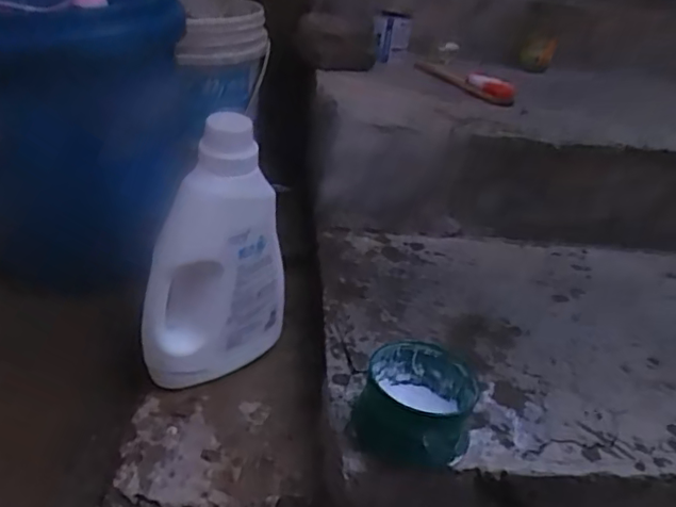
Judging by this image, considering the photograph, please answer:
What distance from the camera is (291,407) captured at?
2.323 ft

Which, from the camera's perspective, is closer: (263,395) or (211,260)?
(211,260)

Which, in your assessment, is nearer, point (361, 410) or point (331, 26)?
point (361, 410)

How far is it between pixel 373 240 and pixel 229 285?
300mm

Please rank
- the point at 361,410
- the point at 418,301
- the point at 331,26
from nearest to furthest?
the point at 361,410
the point at 418,301
the point at 331,26

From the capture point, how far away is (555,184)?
0.94 m

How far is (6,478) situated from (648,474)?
60.1 cm

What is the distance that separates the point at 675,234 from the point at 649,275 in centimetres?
10.4

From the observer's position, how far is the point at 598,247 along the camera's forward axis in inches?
39.44

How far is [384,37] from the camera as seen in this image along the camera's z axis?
122.1 centimetres

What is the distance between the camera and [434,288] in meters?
0.83

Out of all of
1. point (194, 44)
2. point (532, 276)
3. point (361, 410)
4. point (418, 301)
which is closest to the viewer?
point (361, 410)

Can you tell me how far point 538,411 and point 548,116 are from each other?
554 mm

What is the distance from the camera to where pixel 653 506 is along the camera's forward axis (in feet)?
2.01

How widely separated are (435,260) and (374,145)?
192mm

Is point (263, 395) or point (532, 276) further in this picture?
point (532, 276)

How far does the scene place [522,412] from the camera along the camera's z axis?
64.5cm

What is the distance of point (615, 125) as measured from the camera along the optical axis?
3.382ft

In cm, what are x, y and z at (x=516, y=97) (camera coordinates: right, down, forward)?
(28.8, -25.1, 102.9)

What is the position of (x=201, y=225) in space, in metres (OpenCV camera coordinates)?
(-0.138, -0.029, 0.646)

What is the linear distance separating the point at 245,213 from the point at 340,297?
186 mm

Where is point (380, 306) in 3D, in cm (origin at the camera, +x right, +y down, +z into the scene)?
(5.2, 6.4, 77.5)

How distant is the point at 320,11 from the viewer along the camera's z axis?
4.296ft
